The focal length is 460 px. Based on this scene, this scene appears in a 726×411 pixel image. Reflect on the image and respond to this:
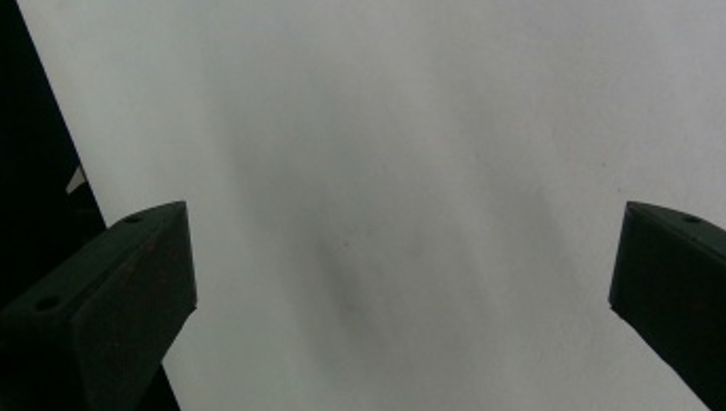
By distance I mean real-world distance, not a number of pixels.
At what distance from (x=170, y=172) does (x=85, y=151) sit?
0.03 meters

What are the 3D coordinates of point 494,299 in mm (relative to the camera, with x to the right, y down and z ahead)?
(37, 27, 132)

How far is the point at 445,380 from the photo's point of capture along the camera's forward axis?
13.6cm

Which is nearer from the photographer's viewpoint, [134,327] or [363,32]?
[134,327]

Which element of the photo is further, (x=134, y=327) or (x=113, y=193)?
(x=113, y=193)

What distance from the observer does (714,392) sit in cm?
7.3

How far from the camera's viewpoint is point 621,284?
9.3cm

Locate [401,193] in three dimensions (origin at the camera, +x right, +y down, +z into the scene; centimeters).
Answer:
(1.1, -0.3, 13.1)

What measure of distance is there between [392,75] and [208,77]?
0.05 meters

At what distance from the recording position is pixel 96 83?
0.445ft

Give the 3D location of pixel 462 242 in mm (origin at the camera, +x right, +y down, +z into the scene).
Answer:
(28, 10, 131)

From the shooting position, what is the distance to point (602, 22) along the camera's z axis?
122 mm

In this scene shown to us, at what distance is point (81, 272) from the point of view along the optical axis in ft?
0.22

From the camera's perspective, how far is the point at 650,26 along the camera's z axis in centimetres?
12.1

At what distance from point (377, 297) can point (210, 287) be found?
0.05 metres

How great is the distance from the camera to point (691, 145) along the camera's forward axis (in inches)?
4.84

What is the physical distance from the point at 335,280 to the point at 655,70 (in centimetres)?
10.5

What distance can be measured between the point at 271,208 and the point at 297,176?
1.2cm

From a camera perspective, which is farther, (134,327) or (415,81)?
(415,81)

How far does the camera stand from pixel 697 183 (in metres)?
0.12

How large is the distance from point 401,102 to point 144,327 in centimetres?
8.6
